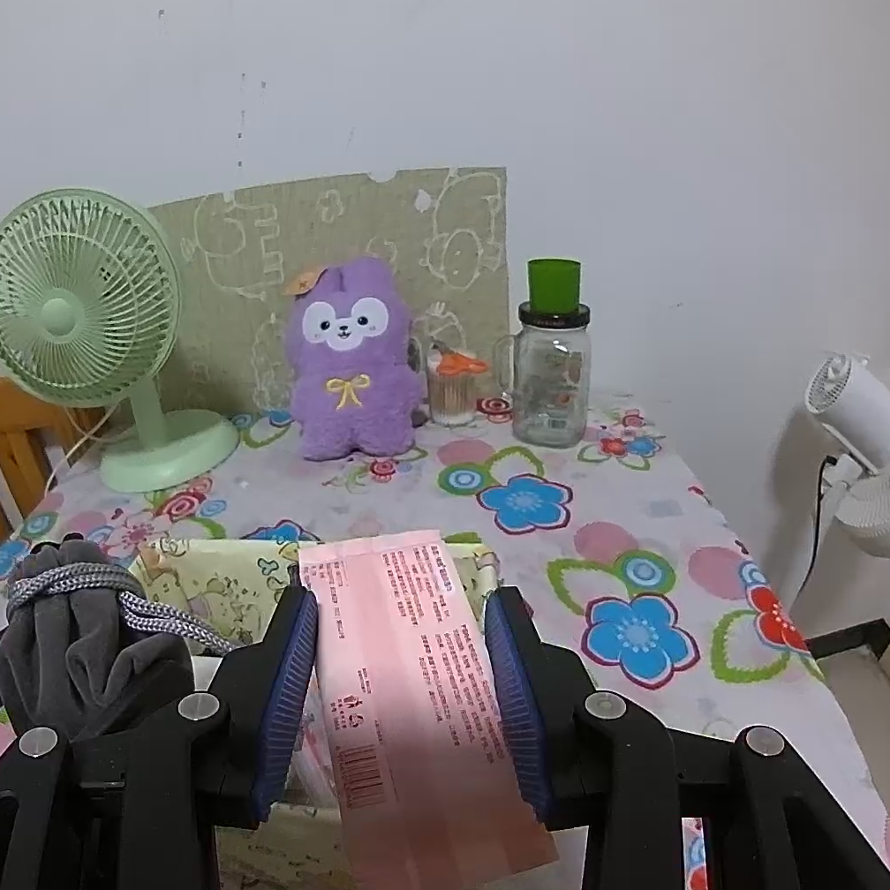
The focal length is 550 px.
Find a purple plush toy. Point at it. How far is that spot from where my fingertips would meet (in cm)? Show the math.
Where the fingertips would meet: at (404, 615), depth ≈ 12.9 cm
Purple plush toy: at (358, 392), depth ≈ 55.0 cm
Ahead = object depth - fingertip depth = 55.0 - 12.9 = 42.1 cm
Right of the fingertips ≈ -4.4 cm
Down from the fingertips ≈ -11.1 cm
Total distance = √(ahead² + right² + down²) = √(42.1² + (-4.4)² + (-11.1)²) = 43.8 cm
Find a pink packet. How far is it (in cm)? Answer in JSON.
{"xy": [436, 823], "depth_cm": 9.3}
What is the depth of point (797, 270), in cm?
57.8
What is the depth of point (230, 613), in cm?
31.1
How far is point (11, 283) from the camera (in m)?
0.390
